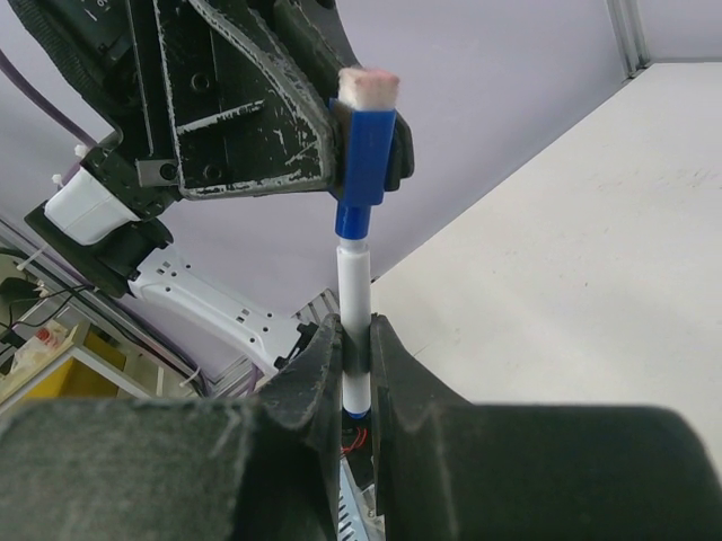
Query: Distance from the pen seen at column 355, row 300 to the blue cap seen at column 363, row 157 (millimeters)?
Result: Roughly 46 millimeters
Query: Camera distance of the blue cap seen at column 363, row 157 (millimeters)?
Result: Roughly 101 millimeters
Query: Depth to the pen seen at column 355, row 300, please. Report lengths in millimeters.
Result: Roughly 132 millimeters
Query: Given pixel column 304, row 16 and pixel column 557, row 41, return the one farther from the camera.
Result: Pixel column 557, row 41
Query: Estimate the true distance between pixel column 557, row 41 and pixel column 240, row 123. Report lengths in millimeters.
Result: Roughly 829 millimeters
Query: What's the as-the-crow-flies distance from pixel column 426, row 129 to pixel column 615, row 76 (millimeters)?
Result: Roughly 399 millimeters
